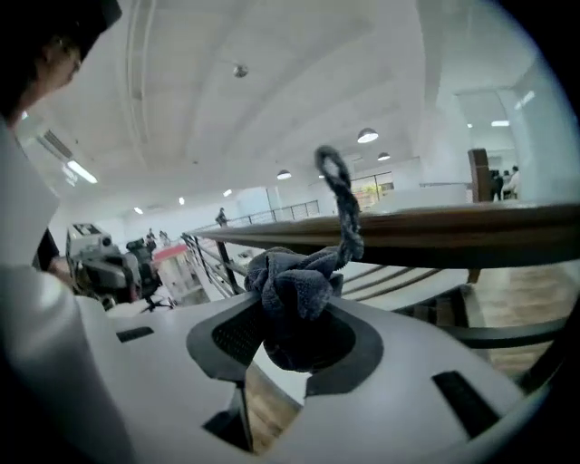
Operator: how far away is the spot at column 206, row 140 from the camera in this shot
A rough figure will do.
Robot: 304 cm
Operator: Find the depth of the spot at column 329, row 143. A rough figure will do.
Robot: 437 cm
Operator: What distance is the spot at column 247, row 119 from the camera at? A rough figure will do.
Robot: 275 cm
Operator: Could you check if the spot at column 305, row 128 is closer to the camera than 500 cm?
Robot: Yes
